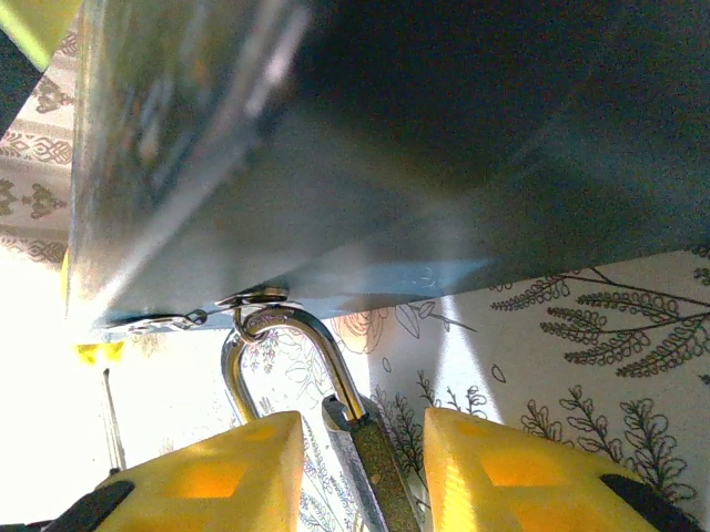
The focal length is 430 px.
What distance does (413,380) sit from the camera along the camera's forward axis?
11.5 cm

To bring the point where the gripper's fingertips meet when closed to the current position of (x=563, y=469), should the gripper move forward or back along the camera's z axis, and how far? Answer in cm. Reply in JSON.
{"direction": "back", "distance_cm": 2.9}

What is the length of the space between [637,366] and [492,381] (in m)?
0.030

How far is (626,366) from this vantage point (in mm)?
73

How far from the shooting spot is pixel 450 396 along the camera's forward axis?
104mm

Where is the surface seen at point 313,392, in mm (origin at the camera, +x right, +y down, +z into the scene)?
(-16, 46, 156)

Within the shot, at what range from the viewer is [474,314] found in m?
0.099

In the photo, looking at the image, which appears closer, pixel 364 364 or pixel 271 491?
pixel 271 491

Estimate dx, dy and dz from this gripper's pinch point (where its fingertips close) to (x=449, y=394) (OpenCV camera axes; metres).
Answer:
(0.021, -0.005, 0.011)

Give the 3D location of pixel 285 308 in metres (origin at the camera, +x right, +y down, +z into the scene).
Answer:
(-0.017, 0.010, 0.102)

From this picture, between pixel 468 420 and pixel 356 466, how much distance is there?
0.124 ft

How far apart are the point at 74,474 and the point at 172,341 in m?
0.584

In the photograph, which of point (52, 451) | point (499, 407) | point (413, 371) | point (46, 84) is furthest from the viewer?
point (52, 451)

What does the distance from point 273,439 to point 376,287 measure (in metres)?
0.037

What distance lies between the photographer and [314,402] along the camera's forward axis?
15.5 cm

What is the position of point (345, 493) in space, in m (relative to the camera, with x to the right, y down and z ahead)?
(-0.004, 0.072, 0.136)

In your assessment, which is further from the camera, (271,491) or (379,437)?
(379,437)

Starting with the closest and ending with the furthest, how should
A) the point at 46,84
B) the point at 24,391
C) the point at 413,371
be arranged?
the point at 413,371
the point at 46,84
the point at 24,391

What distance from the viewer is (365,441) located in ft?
0.348

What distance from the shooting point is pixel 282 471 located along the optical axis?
0.227 ft

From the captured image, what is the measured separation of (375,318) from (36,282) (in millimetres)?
670

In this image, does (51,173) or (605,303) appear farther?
(51,173)

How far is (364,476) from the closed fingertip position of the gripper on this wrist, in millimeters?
19

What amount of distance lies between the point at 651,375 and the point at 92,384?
31.55 inches

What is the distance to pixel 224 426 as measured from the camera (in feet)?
0.746

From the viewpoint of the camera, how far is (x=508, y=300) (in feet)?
0.302

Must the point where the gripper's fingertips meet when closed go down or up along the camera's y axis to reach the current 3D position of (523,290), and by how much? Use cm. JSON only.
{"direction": "up", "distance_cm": 3.0}
